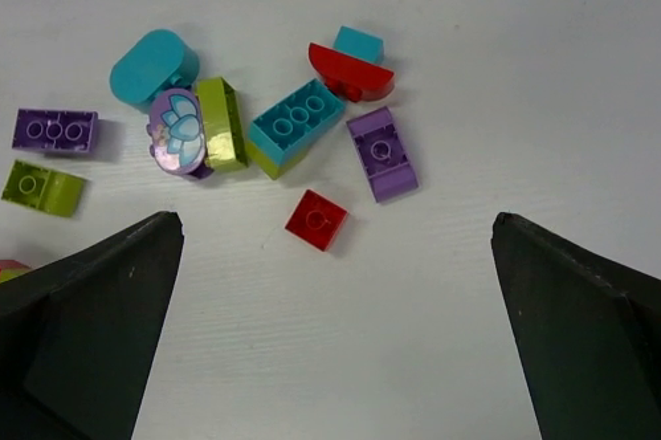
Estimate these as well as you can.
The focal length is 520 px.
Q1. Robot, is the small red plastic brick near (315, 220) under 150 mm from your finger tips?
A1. no

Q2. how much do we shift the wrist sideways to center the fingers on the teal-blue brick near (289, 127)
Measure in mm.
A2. left 30

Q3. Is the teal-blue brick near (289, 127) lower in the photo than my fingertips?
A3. no

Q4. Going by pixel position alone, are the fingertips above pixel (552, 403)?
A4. yes

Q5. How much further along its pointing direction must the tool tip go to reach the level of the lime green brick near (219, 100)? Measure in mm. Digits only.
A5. 184

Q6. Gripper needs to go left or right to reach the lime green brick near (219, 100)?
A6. left

